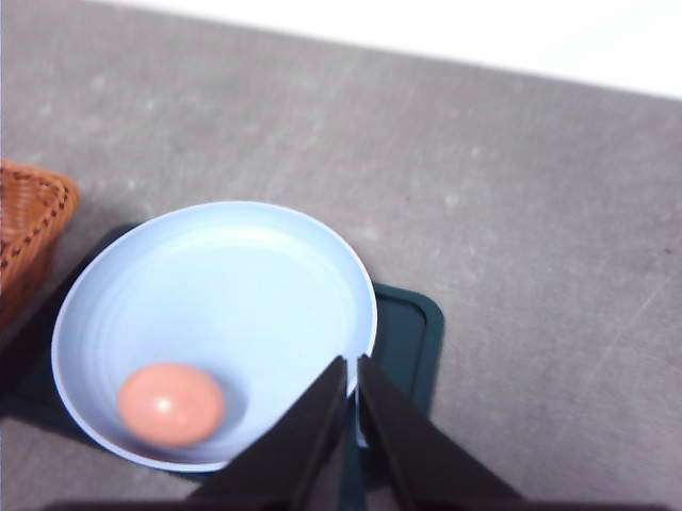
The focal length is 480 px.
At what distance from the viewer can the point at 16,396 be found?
292 mm

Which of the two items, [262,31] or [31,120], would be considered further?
[262,31]

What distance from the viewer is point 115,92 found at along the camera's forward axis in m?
0.538

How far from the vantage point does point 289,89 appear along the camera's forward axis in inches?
22.15

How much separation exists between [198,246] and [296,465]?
1.028 feet

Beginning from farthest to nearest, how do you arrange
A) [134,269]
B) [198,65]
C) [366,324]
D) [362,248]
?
[198,65]
[362,248]
[134,269]
[366,324]

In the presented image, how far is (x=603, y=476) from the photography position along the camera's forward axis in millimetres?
283

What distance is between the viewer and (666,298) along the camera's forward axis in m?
0.380

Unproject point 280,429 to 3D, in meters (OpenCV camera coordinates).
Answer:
(-0.012, 0.031, 0.084)

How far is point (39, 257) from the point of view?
328mm

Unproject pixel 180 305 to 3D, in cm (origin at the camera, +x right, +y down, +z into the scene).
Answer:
(-11.9, 3.5, 33.8)

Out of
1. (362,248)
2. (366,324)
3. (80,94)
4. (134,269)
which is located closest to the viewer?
(366,324)

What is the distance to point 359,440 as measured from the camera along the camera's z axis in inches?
4.15

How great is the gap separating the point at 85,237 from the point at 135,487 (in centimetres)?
21.0

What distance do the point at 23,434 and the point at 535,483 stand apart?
0.298m

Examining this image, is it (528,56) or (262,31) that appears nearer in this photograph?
(528,56)

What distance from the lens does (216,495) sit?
0.216 ft

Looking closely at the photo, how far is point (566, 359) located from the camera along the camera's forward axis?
33.7 centimetres

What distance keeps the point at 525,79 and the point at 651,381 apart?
0.418m

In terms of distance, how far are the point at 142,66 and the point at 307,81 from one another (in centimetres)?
19.9

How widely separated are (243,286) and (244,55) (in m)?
0.383

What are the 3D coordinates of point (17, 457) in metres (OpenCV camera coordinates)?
(-0.188, 0.115, 0.272)
